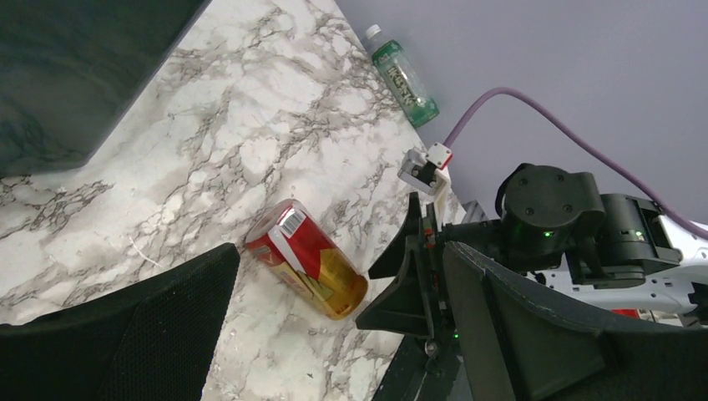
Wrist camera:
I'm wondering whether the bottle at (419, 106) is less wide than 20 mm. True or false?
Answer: False.
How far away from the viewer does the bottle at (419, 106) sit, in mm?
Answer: 728 mm.
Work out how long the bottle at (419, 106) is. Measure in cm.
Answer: 21.9 cm.
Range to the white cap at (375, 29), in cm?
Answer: 71.2 cm.
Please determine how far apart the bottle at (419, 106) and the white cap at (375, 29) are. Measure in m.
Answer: 0.174 m.
